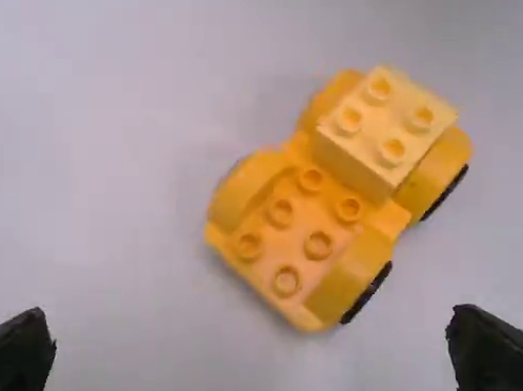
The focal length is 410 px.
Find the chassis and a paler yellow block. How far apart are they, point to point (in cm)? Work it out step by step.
Chassis: at (288, 241), depth ≈ 13.8 cm
Paler yellow block: at (388, 125), depth ≈ 13.7 cm
Difference across the image ≈ 5.1 cm
Depth difference = 13.8 − 13.7 = 0.1 cm
Distance = √(difference across the image² + depth difference²) = √(5.1² + 0.1²) = 5.1 cm
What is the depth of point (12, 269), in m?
0.157
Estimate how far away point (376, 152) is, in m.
0.132
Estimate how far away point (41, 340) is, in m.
0.091
